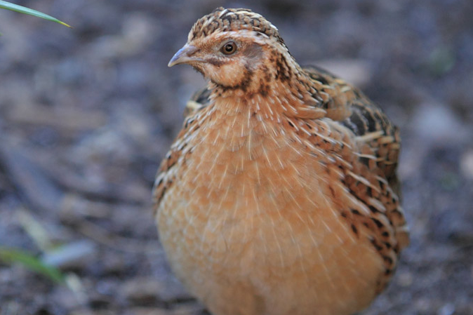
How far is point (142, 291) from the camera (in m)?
4.148
